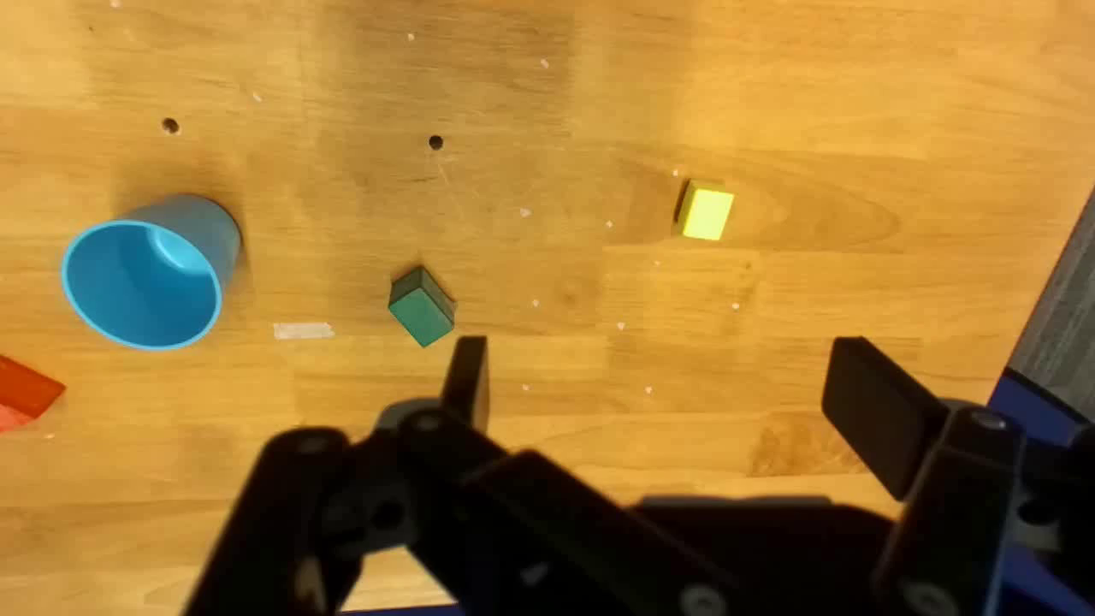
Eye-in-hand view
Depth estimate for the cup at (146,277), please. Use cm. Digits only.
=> 38.7
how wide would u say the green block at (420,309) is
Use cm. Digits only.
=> 5.2
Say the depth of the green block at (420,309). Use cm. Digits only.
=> 42.0
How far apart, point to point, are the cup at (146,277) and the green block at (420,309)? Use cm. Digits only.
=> 16.6
